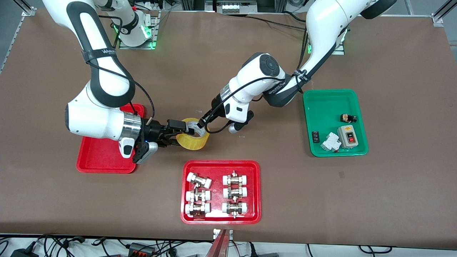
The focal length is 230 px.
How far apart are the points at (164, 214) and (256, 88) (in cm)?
69.2
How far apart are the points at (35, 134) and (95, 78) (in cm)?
84.9
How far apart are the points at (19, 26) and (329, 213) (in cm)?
190.3
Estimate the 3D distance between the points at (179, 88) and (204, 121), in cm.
50.8
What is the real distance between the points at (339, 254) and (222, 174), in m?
0.575
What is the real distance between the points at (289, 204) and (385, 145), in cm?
54.0
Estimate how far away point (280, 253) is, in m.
0.946
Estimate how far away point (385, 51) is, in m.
1.256
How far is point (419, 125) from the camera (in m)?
1.121
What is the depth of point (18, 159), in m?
1.068
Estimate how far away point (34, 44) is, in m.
1.284
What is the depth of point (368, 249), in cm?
95.5
